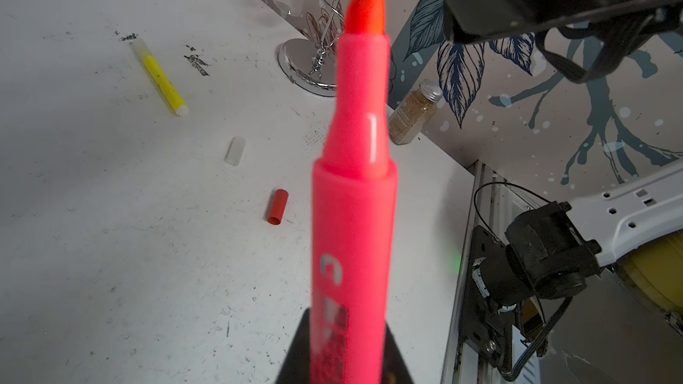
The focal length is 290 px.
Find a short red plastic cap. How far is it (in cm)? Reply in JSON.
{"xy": [280, 197], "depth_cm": 34.6}
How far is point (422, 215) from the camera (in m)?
0.464
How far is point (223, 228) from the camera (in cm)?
30.4
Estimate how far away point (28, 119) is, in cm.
28.3
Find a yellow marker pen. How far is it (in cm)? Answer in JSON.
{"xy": [179, 107], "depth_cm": 36.1}
